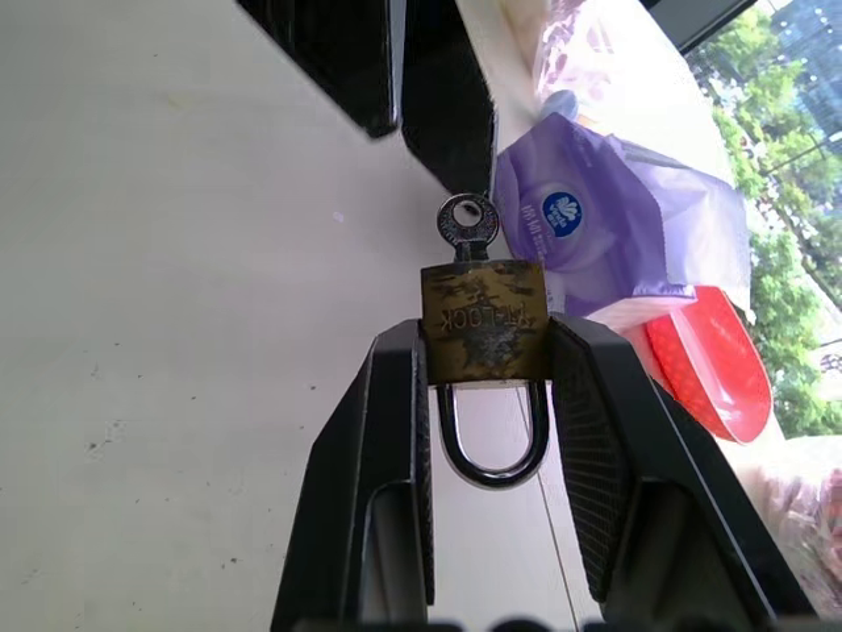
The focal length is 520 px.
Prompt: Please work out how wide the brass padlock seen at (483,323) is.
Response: 0.022 metres

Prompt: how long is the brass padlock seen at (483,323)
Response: 0.059 metres

